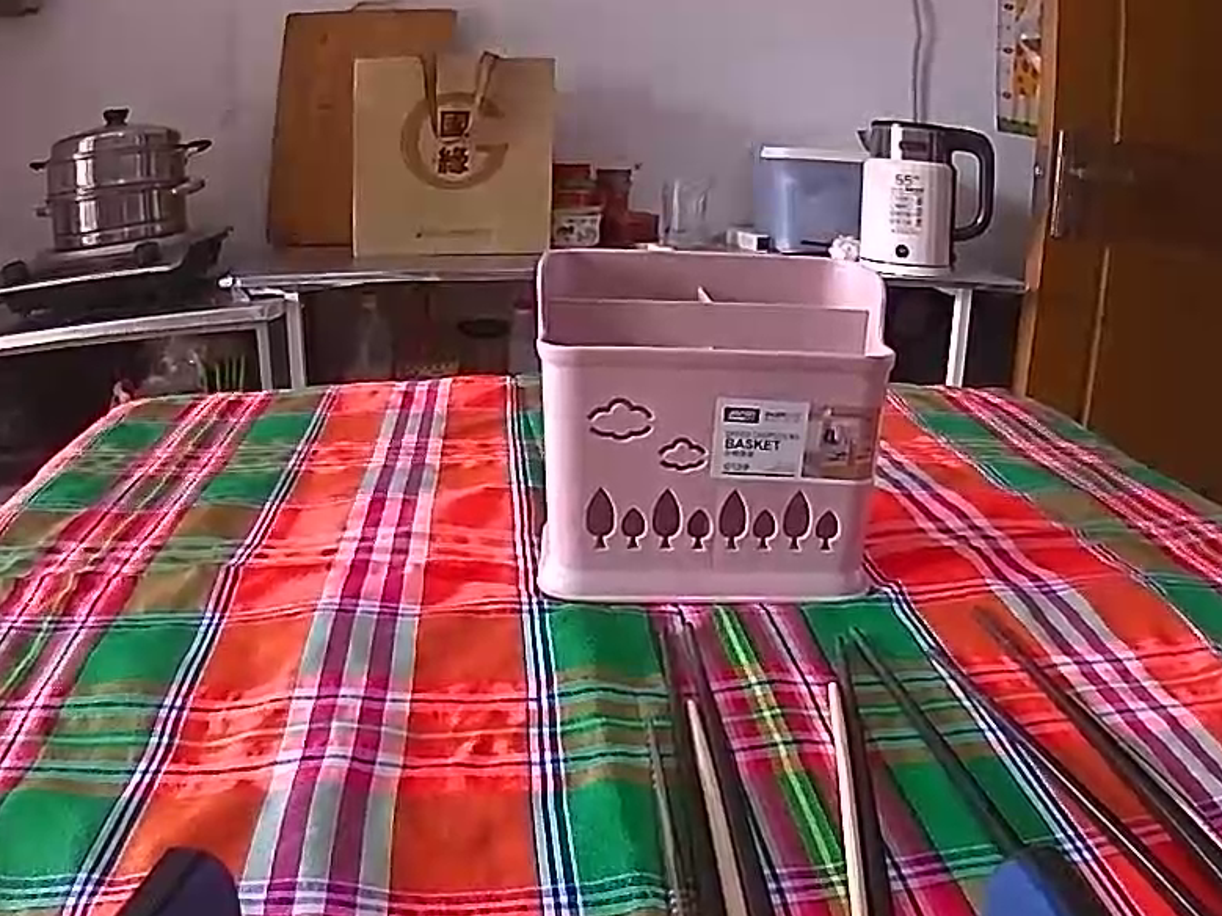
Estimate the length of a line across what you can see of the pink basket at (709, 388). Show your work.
Actual size ~ 13.7 cm
Edges: (545, 424), (877, 427)
Size in the image = sqrt((877 - 545)**2 + (427 - 424)**2) = 332 px
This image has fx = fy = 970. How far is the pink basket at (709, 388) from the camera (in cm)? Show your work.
Depth = focal length * actual size / size in the image = 970 * 13.7 / 332 = 40.0 cm
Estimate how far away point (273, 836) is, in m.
0.264
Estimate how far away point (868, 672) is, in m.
0.362
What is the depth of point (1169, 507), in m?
0.536
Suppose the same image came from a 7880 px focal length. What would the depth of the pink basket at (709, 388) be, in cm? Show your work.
Depth = focal length * actual size / size in the image = 7880 * 13.7 / 332 = 325.2 cm
